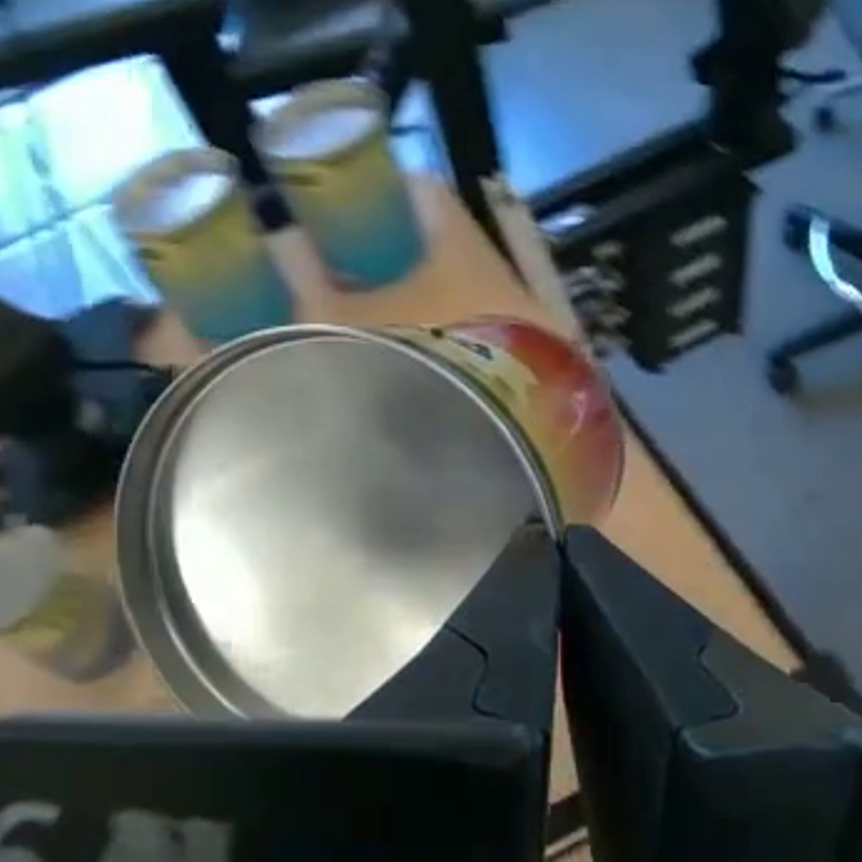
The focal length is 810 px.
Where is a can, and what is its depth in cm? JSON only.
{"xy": [325, 135], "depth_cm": 41.6}
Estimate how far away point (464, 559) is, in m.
0.132
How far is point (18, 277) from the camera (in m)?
2.285
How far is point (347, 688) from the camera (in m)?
0.136
